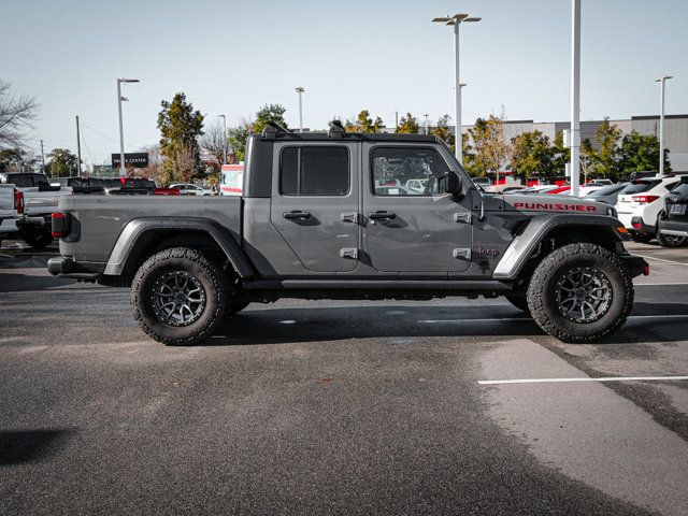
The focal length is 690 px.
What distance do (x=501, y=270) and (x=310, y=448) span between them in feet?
10.8

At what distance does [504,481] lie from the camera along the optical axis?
3641 millimetres

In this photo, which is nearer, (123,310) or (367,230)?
(367,230)

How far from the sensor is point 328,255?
22.1ft

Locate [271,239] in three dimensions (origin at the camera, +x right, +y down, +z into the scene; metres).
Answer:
(-0.71, -0.18, 6.73)

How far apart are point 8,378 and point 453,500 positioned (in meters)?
4.00

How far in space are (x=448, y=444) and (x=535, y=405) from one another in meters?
1.05

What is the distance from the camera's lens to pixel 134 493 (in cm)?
352

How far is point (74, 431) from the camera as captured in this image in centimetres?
442

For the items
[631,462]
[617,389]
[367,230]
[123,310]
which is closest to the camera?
[631,462]

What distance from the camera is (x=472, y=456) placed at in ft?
13.1

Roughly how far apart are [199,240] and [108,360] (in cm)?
146

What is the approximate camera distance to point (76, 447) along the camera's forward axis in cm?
414

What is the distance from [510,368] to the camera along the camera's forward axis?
5.92 meters

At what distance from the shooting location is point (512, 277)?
6.66 metres

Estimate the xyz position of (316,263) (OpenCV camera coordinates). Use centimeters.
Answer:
(-27, 6, 677)

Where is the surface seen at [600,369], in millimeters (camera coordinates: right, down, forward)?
(2175, 944, 5875)

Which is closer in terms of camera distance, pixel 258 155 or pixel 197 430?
pixel 197 430

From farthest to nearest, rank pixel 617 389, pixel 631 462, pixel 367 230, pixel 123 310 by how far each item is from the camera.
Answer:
pixel 123 310 → pixel 367 230 → pixel 617 389 → pixel 631 462

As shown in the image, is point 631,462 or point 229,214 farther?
point 229,214

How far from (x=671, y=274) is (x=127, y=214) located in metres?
9.26

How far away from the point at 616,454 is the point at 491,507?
42.5 inches

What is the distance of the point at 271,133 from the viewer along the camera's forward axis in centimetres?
686
